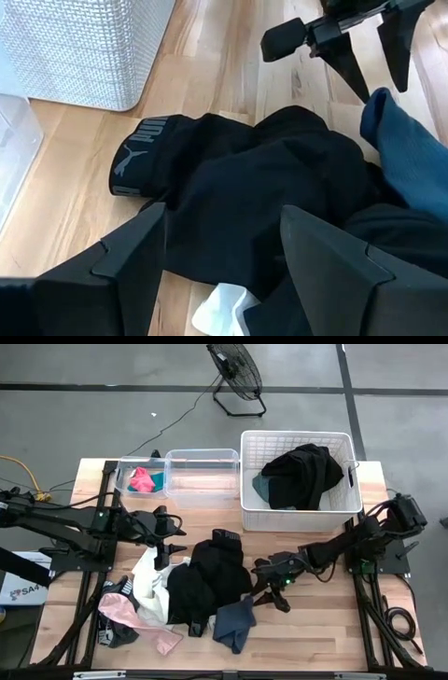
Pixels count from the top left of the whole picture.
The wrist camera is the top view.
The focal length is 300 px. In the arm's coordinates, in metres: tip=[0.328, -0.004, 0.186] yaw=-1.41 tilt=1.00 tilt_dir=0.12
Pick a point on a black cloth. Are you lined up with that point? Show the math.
Black cloth: pixel (272, 187)
Spot straight below the gripper: (199, 320)
Offset right in the image ≈ 0.052 m
Offset up in the image ≈ 0.080 m
Image right, in the arm's axes = (cos(yaw), sin(yaw)) = (cos(-1.41), sin(-1.41)) = (0.160, -0.987)
Image up, in the arm's axes = (-sin(yaw), cos(yaw)) = (0.987, 0.160)
Move = offset right · image right + offset up · image up = 0.052 · (0.160, -0.987) + 0.080 · (0.987, 0.160) = (0.087, -0.039) m
Target = tip + move = (0.328, -0.004) + (0.087, -0.039) = (0.415, -0.043) m
Length of the move = √(0.087² + (-0.039)²) = 0.095 m
Lined up (within 0.02 m)? 0.095 ≥ 0.02, so no
